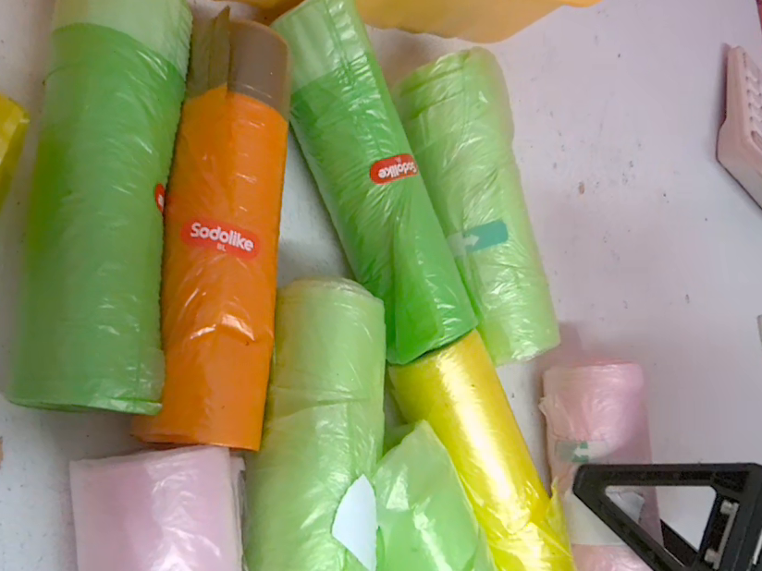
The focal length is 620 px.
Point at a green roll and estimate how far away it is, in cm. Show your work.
Position in the image: (112, 107)
Opposite edges: (33, 173), (160, 186)
Apparent span = sqrt((160 - 33)^2 + (186 - 173)^2) = 128 px
Real span ≈ 3.9 cm
Distance from the camera = focal length * real span / apparent span = 620 * 3.9 / 128 = 18.9 cm
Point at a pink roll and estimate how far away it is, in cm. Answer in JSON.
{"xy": [154, 504], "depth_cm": 18.5}
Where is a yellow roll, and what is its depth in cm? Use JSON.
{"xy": [450, 389], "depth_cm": 26.6}
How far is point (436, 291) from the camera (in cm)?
26.4
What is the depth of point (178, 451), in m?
0.191
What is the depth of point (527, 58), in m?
0.380
